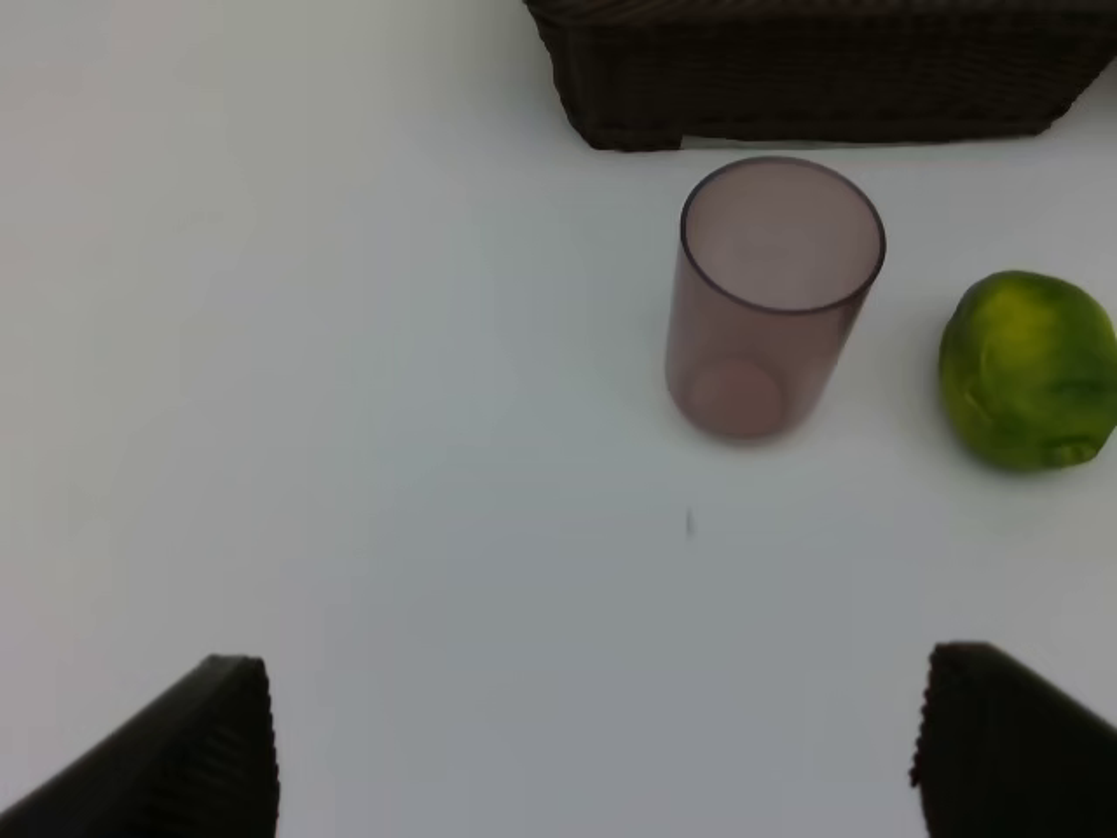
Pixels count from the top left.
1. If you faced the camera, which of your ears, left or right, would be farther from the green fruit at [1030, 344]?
right
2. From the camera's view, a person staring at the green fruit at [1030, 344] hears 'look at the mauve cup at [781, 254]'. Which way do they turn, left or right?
left
